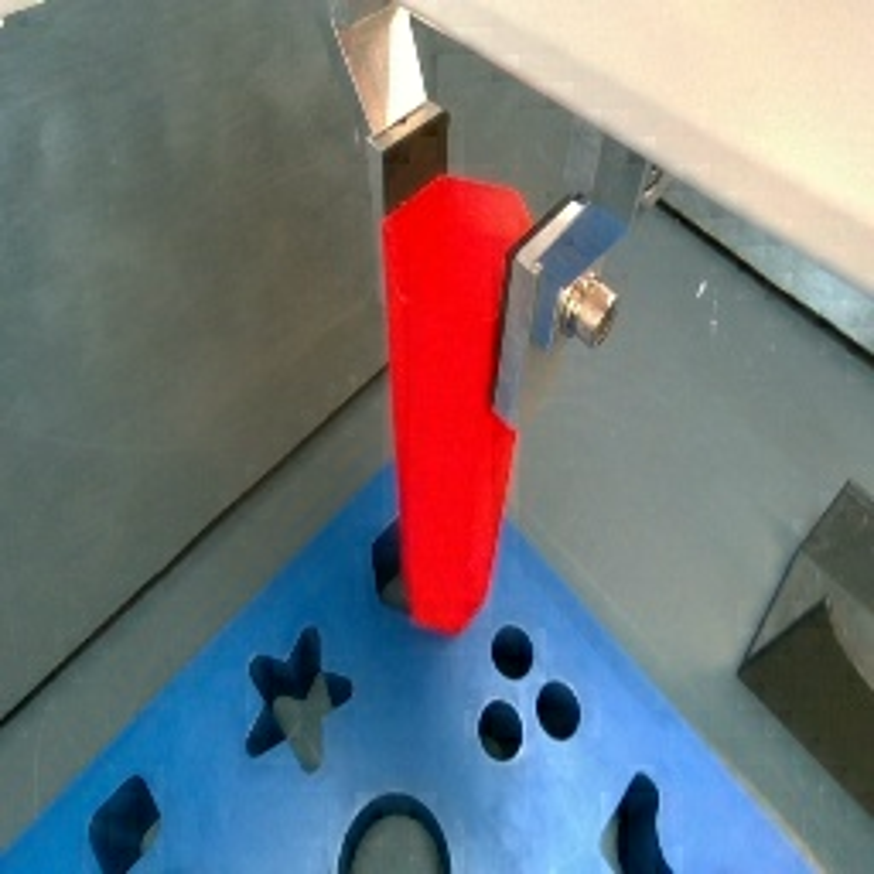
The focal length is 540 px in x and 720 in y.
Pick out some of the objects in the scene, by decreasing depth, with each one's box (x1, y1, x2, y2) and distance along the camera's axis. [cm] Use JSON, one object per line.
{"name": "blue board with holes", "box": [3, 471, 813, 874], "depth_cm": 26.9}
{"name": "dark gray block", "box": [741, 485, 874, 813], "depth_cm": 24.6}

